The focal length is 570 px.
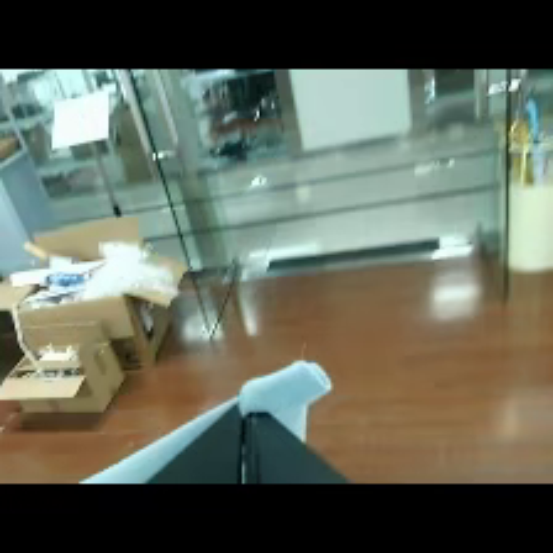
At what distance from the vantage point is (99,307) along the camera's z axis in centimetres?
176.2

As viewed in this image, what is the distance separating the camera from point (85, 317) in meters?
1.789
